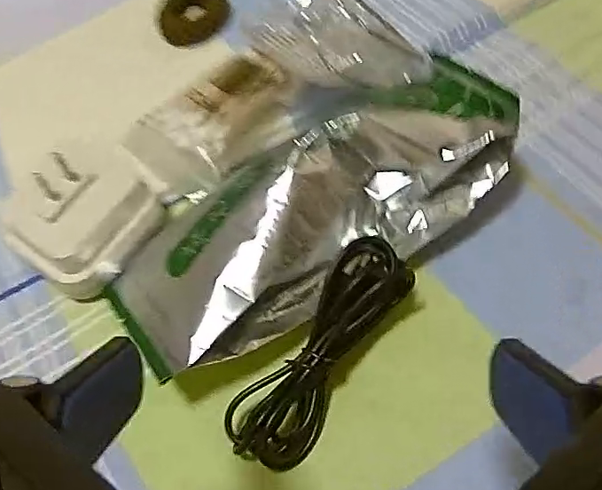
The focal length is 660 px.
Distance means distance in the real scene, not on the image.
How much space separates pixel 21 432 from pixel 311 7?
11.34 inches

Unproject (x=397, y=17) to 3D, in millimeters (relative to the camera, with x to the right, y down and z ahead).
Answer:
(57, -134, 372)

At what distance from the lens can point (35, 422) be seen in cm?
8.7

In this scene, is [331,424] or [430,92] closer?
[331,424]

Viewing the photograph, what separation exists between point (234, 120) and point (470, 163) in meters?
0.114

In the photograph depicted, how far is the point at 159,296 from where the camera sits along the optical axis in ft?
0.866

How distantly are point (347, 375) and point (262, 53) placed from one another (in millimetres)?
164

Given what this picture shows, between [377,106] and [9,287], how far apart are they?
0.627 ft

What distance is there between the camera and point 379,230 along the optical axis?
0.261 m

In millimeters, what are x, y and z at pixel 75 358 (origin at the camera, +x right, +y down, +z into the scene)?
(-97, 50, 273)

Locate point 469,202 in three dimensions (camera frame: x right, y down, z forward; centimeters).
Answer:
(7.0, -1.7, 26.8)

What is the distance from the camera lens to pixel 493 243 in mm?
282

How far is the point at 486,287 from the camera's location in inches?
10.64

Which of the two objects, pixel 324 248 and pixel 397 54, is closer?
pixel 324 248

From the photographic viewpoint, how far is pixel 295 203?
0.256 meters

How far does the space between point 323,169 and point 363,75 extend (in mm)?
66

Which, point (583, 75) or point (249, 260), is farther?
point (583, 75)

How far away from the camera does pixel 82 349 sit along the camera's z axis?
0.276m

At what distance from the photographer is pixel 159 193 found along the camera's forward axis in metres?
0.318

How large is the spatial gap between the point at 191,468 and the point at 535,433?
0.161 metres

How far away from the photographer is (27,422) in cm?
8.7

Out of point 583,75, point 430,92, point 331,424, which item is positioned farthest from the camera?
point 583,75

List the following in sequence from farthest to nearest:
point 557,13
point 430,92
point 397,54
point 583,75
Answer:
point 557,13
point 583,75
point 397,54
point 430,92
